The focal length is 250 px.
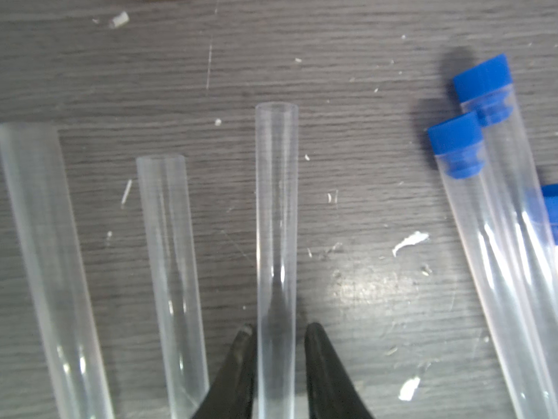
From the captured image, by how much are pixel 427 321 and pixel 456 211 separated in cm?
4.5

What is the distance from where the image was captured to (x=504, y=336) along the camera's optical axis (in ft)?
0.368

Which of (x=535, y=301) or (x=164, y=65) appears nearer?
(x=164, y=65)

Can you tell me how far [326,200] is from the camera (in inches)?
3.89

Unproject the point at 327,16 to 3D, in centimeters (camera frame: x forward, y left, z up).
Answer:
(9.1, -1.8, 6.8)

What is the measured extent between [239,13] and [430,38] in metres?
0.074

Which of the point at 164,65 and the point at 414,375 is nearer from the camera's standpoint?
the point at 164,65

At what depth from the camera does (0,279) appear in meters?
0.092

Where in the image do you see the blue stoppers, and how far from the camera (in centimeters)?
(456, 138), 8.9 centimeters

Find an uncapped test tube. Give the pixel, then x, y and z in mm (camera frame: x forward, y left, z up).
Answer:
[276,215], at (98, 1, -2)

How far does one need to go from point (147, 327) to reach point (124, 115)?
0.252 feet

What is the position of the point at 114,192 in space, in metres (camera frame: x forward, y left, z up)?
(0.092, 0.062, 0.006)

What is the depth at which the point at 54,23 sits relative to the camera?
83mm

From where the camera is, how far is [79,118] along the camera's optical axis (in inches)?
3.45

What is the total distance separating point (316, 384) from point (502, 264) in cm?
9.3

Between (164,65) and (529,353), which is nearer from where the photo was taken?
(164,65)

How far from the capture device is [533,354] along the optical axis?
114 millimetres

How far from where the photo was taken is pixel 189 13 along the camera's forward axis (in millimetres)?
87

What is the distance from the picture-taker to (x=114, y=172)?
0.091 meters
